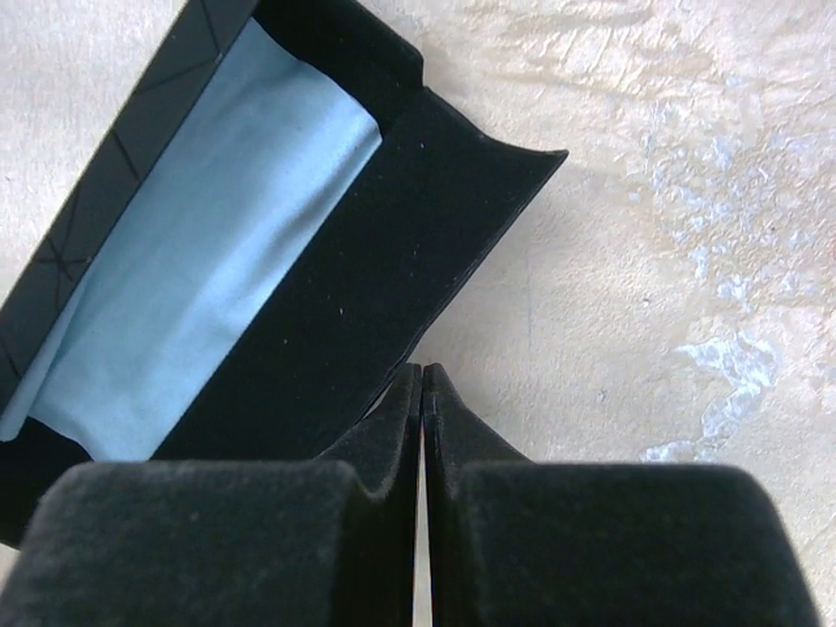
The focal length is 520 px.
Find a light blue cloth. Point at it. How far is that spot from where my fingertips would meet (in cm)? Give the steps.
Where the fingertips would meet: pixel (422, 374), depth ≈ 15.0 cm
Light blue cloth: pixel (274, 143), depth ≈ 14.2 cm
Forward = object depth − fingertip depth = 14.2 − 15.0 = -0.8 cm
Right of the fingertips ≈ -4.1 cm
Down from the fingertips ≈ -6.5 cm
Total distance = √(forward² + right² + down²) = √((-0.8)² + (-4.1)² + (-6.5)²) = 7.7 cm
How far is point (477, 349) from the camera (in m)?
0.16
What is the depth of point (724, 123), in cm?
14.6
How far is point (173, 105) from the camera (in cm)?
11.4
